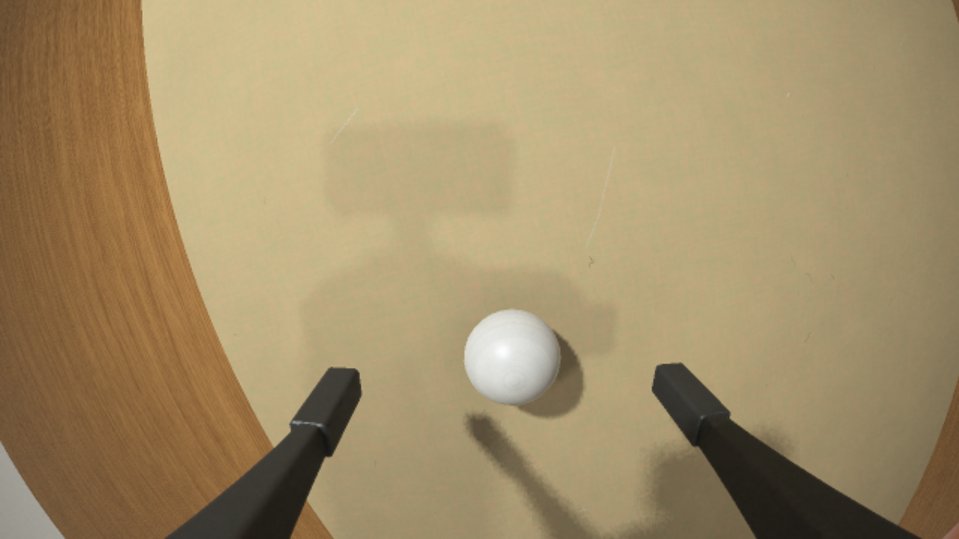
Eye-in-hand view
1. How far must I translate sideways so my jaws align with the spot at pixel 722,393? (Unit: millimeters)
126 millimeters right, approximately.
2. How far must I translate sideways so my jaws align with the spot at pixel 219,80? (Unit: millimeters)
138 millimeters left, approximately.
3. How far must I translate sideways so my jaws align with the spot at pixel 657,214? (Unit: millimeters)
70 millimeters right, approximately.
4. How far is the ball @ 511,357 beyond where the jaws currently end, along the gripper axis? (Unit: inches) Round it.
Approximately 1 inch.
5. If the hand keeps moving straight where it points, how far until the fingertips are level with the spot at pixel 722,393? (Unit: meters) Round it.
Roughly 0.06 meters.
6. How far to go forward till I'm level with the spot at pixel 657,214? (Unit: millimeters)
Roughly 61 millimeters.
